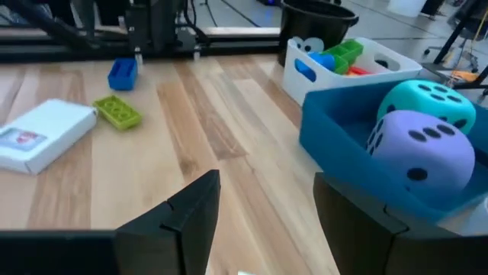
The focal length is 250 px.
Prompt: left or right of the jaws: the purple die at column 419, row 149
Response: right

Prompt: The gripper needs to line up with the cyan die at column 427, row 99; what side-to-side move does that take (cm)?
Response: 21.7 centimeters to the right

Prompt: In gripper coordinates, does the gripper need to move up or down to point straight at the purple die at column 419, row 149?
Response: down

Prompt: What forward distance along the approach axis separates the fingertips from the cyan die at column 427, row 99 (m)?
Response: 0.208 meters

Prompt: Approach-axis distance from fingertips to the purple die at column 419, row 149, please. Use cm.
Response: 11.4 centimeters

